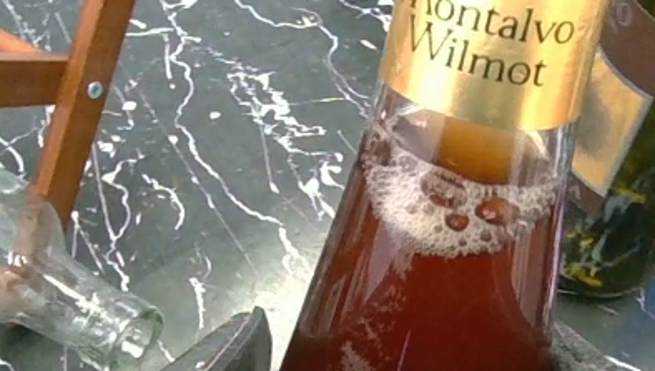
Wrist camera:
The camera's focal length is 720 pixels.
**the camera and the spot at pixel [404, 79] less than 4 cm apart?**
No.

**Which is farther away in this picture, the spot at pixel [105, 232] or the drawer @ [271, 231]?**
I can't spot any drawer.

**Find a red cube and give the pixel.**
This image doesn't seem to have a red cube in it.

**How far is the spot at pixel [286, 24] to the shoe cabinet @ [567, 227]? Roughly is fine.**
I'd need a view that shows the shoe cabinet, and this one doesn't.

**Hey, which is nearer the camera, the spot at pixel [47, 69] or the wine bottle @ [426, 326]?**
The wine bottle @ [426, 326].

